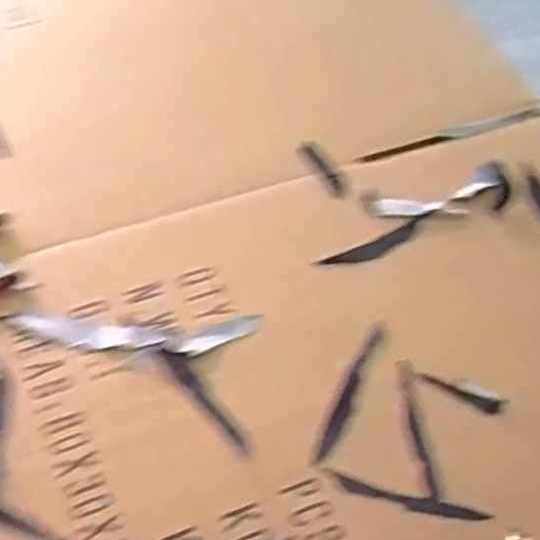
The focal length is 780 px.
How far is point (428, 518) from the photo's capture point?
15.36 inches

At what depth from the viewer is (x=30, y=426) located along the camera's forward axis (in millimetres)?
417

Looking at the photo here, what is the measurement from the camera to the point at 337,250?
1.687ft

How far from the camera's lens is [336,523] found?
0.384 metres

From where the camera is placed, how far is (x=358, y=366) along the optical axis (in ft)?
1.466

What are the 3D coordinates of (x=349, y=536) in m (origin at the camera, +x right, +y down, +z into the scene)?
(0.040, 0.135, 0.381)

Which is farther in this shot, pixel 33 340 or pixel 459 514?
pixel 33 340

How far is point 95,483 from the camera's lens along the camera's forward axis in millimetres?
395

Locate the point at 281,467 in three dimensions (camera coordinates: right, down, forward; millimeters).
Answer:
(6, 105, 405)

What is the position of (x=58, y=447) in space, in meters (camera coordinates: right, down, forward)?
(-0.112, 0.095, 0.409)

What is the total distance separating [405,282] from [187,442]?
0.171 meters

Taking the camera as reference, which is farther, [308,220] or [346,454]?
[308,220]

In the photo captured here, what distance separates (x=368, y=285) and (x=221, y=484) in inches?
6.26

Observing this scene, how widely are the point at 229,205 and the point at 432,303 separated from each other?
14.6 cm

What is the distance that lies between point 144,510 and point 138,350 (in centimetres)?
9.8

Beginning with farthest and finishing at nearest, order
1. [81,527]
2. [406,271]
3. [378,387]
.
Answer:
[406,271] → [378,387] → [81,527]

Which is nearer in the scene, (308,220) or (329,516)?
(329,516)

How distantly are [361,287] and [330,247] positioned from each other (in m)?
0.042

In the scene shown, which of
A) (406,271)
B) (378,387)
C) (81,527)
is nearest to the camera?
(81,527)

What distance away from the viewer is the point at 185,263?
495mm

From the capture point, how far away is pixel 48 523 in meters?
0.378

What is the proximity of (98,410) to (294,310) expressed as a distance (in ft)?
0.430

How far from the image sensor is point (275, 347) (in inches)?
17.88
